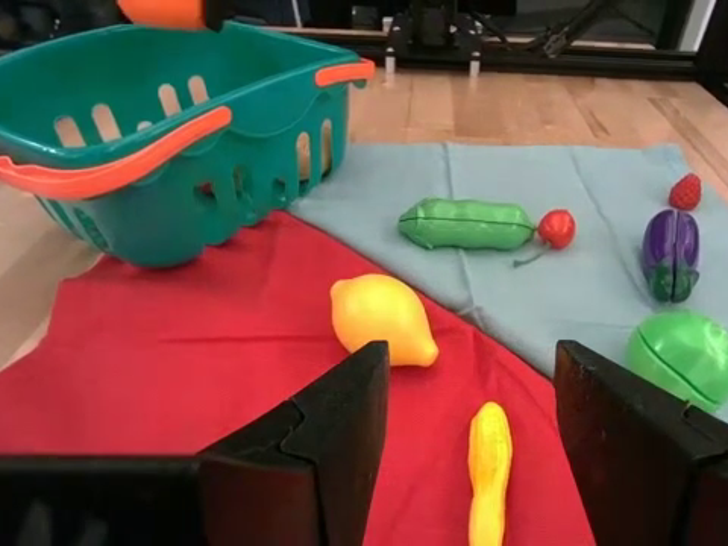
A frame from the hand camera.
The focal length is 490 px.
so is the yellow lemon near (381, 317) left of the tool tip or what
yep
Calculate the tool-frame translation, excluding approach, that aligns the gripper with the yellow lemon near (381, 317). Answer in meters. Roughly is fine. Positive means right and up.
[-0.03, -0.04]
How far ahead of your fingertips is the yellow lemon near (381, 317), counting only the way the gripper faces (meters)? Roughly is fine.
0.11
